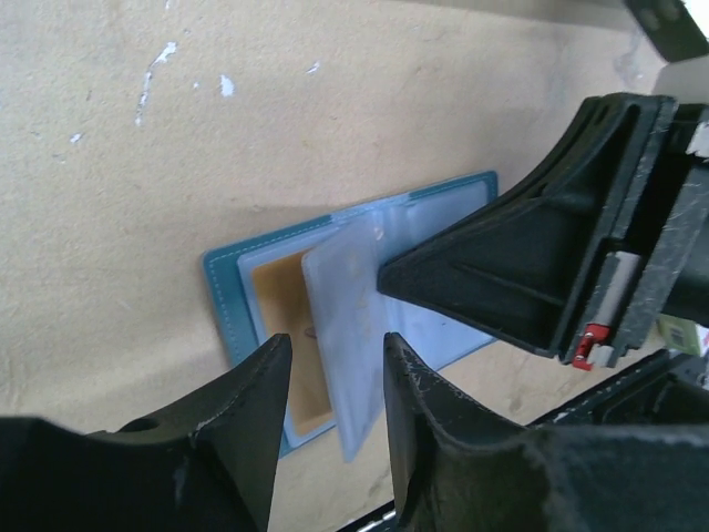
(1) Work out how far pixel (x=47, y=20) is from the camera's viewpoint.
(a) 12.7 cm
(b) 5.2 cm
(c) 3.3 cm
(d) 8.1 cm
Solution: (a)
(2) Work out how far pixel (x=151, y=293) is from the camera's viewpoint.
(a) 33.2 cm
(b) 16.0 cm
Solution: (b)
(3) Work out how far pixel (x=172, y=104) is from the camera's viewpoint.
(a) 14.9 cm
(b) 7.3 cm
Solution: (a)
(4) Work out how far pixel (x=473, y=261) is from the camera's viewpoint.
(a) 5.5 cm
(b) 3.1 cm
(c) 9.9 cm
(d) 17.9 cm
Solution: (d)
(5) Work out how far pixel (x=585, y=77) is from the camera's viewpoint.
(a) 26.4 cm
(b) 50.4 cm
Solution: (a)
